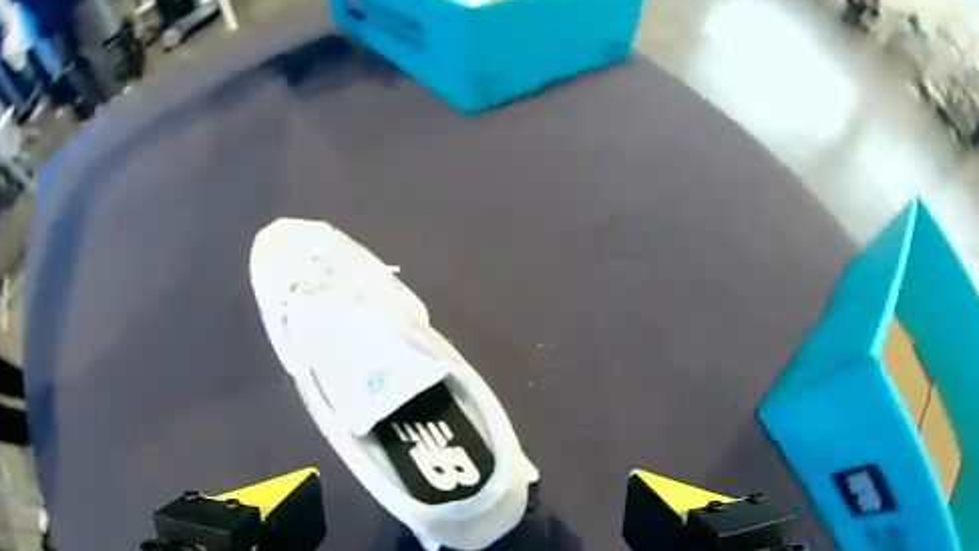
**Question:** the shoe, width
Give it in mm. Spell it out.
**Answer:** eighty-seven millimetres

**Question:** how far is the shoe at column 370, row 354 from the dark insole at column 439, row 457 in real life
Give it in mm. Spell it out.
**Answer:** seventy-nine millimetres

